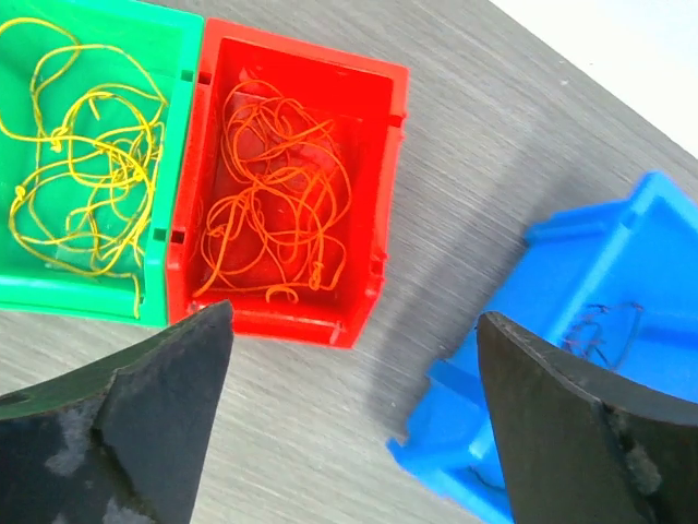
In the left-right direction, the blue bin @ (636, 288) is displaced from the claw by 0.23m right.
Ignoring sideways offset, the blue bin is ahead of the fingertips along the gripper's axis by 0.15m.
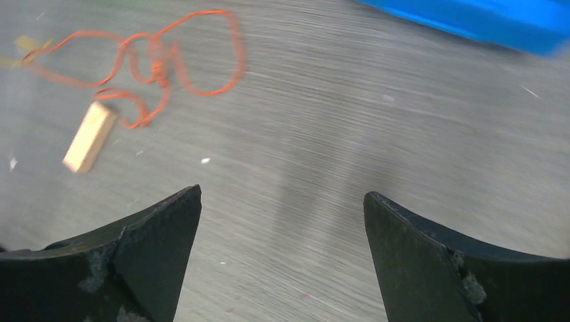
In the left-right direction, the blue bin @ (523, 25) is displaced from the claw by 0.14m right.
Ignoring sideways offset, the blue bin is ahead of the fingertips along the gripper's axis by 0.08m.
